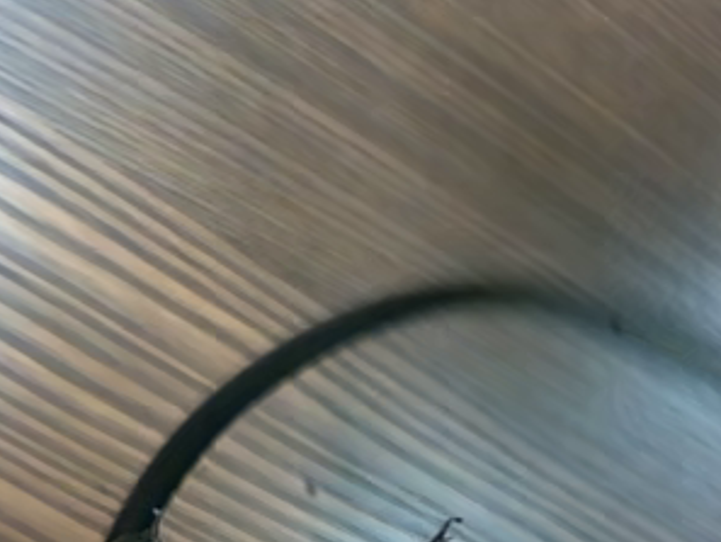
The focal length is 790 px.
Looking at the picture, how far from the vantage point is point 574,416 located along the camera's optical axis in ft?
0.700

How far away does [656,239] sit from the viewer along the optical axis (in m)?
0.196

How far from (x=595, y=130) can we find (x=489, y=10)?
3.7cm

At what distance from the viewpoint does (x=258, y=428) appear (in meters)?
0.206

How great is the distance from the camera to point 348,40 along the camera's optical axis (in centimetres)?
17.0

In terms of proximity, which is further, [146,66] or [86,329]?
[86,329]

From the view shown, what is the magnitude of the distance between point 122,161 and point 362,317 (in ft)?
0.224

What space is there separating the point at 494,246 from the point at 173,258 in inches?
3.01

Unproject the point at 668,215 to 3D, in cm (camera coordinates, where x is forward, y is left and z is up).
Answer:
(19.3, -7.2, 1.3)

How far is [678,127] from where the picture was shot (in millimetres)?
185

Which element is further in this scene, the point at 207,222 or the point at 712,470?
the point at 712,470

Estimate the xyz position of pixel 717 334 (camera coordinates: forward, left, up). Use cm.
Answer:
(20.8, -9.0, -1.6)

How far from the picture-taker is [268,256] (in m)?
0.187

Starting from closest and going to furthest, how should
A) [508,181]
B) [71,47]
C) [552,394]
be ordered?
[71,47], [508,181], [552,394]

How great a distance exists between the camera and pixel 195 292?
0.189m

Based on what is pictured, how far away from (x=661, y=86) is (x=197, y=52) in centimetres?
10.2

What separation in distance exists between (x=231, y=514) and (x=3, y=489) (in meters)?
0.063

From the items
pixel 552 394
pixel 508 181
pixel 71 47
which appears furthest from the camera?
pixel 552 394

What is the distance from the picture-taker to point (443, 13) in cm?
17.0

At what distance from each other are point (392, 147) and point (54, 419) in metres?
0.111

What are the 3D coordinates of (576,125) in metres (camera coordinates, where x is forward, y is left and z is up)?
(0.183, -0.048, 0.033)

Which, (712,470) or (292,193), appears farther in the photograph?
(712,470)

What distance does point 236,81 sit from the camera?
171 millimetres
